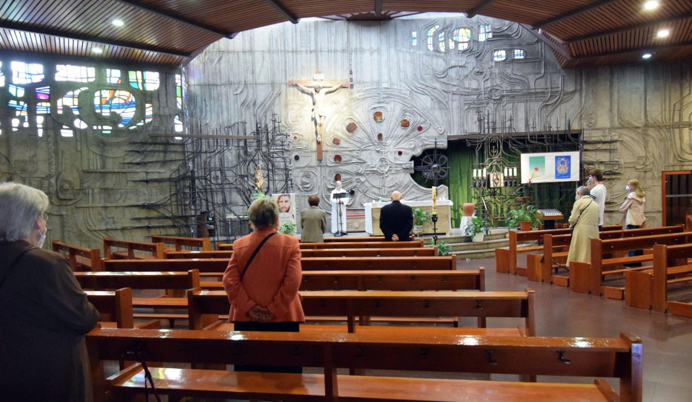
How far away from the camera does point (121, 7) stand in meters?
9.01

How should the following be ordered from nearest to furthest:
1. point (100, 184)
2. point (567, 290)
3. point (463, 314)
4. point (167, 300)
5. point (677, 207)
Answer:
point (463, 314) < point (167, 300) < point (567, 290) < point (100, 184) < point (677, 207)

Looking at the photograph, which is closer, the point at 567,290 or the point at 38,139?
the point at 567,290

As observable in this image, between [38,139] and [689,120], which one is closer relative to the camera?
[38,139]

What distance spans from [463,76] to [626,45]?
4.56 meters

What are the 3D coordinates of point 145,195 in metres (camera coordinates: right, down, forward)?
(-5.43, -0.14, 12.38)

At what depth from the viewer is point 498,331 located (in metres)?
3.46

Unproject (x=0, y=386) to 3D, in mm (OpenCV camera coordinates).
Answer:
(-1260, 676, 1673)

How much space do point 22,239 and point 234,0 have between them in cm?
868

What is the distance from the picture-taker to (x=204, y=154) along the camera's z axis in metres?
13.6

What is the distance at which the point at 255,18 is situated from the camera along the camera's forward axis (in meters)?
10.5

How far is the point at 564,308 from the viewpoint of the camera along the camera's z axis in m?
5.53

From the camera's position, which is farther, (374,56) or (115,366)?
(374,56)

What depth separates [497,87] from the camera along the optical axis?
1489 centimetres

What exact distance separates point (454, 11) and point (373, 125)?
16.7 ft

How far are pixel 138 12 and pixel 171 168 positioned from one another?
14.9ft

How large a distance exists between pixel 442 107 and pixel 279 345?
13.9 meters

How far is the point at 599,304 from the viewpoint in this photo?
18.6ft

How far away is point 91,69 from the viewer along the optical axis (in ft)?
39.1

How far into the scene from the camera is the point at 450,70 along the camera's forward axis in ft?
49.2

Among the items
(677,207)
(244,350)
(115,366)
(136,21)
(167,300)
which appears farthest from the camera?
(677,207)

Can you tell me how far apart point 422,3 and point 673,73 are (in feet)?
31.0

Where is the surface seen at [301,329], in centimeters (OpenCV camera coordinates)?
(-36, 105, 374)
